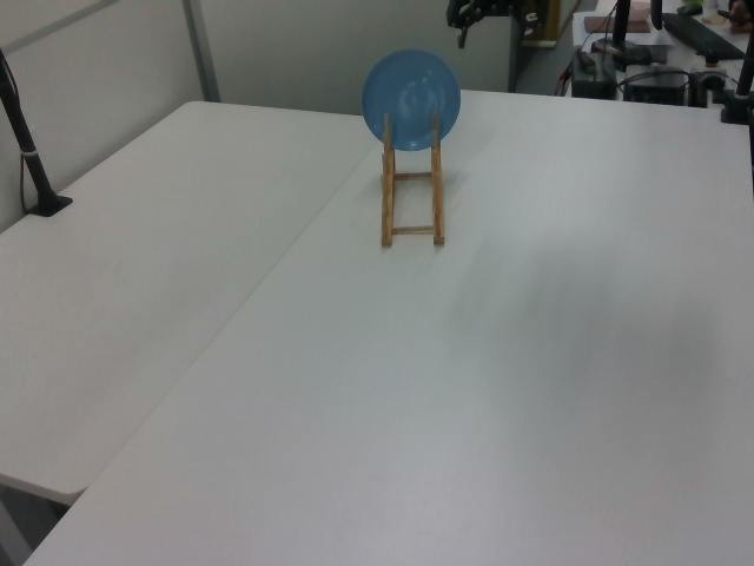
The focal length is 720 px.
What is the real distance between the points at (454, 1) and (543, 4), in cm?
13.5
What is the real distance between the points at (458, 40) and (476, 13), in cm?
5.3
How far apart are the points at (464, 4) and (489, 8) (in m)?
0.038
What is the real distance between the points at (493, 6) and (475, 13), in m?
0.035
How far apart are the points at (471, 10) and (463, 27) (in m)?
0.028
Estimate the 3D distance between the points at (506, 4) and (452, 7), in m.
0.079
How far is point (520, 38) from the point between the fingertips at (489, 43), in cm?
4.9
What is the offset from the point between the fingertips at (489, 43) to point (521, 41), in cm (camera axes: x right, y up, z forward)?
4.9, -0.2, -1.3
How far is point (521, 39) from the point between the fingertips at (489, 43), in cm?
5.1
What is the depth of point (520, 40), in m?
1.148
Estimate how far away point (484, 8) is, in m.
1.083
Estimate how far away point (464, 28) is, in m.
1.116
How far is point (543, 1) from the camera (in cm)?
108.3
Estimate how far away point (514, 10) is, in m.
1.084
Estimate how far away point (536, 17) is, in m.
1.112
